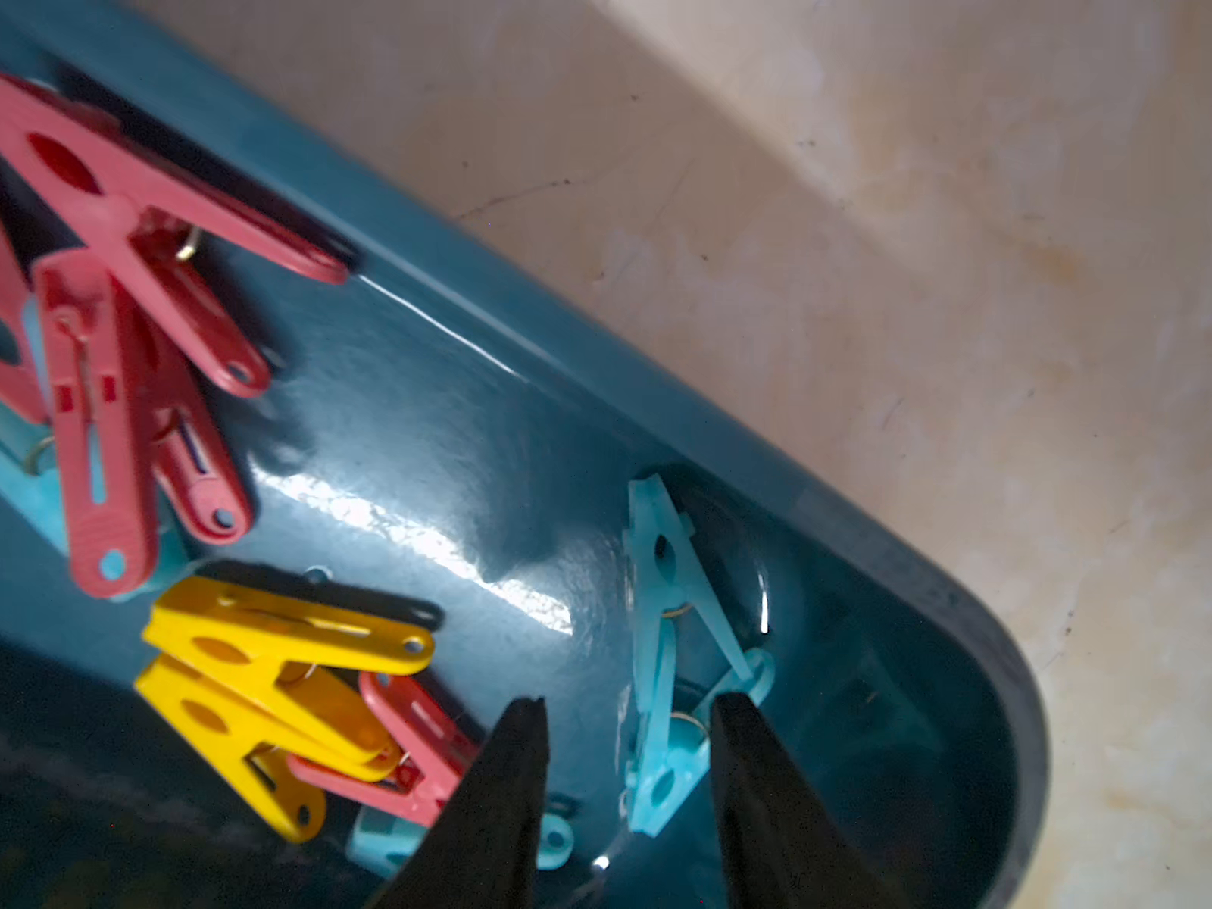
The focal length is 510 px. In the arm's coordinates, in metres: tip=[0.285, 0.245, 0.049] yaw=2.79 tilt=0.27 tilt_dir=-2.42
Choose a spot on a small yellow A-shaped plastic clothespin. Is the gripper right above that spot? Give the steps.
Small yellow A-shaped plastic clothespin: at (257, 638)
Going straight down, the gripper lands at: (603, 619)
Error right in the picture ≈ -0.077 m
Error up in the picture ≈ 0.007 m (as if seen from straight overhead; perspective puts the point's pixel below the landing spot)
Picture right, in the arm's axes = (cos(yaw), sin(yaw)) = (cos(2.79), sin(2.79)) = (-0.939, 0.344)
Picture up, in the arm's axes = (-sin(yaw), cos(yaw)) = (-0.344, -0.939)
Move = error right * picture right + error up * picture up = -0.077 * (-0.939, 0.344) + 0.007 * (-0.344, -0.939) = (0.070, -0.033) m
Goal = tip + move = (0.285, 0.245) + (0.070, -0.033) = (0.355, 0.212) m
Distance to move = sqrt(0.070^2 + (-0.033)^2) = 0.077 m
Lined up (within 0.02 m)? 0.077 >= 0.02, so no
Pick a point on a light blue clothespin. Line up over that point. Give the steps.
Light blue clothespin: at (666, 768)
Going straight down, the gripper lands at: (603, 619)
Error right in the picture ≈ 0.015 m
Error up in the picture ≈ -0.035 m
Picture right, in the arm's axes = (cos(yaw), sin(yaw)) = (cos(2.79), sin(2.79)) = (-0.939, 0.344)
Picture up, in the arm's axes = (-sin(yaw), cos(yaw)) = (-0.344, -0.939)
Move = error right * picture right + error up * picture up = 0.015 * (-0.939, 0.344) + (-0.035) * (-0.344, -0.939) = (-0.002, 0.038) m
Goal = tip + move = (0.285, 0.245) + (-0.002, 0.038) = (0.283, 0.283) m
Distance to move = sqrt((-0.002)^2 + 0.038^2) = 0.038 m
Already lined up (within 0.02 m)? 0.038 >= 0.02, so no
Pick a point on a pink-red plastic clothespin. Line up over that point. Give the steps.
Pink-red plastic clothespin: at (130, 203)
Going straight down, the gripper lands at: (603, 619)
Error right in the picture ≈ -0.081 m
Error up in the picture ≈ 0.087 m
Picture right, in the arm's axes = (cos(yaw), sin(yaw)) = (cos(2.79), sin(2.79)) = (-0.939, 0.344)
Picture up, in the arm's axes = (-sin(yaw), cos(yaw)) = (-0.344, -0.939)
Move = error right * picture right + error up * picture up = -0.081 * (-0.939, 0.344) + 0.087 * (-0.344, -0.939) = (0.046, -0.110) m
Goal = tip + move = (0.285, 0.245) + (0.046, -0.110) = (0.331, 0.135) m
Distance to move = sqrt(0.046^2 + (-0.110)^2) = 0.119 m
Already lined up (within 0.02 m)? 0.119 >= 0.02, so no
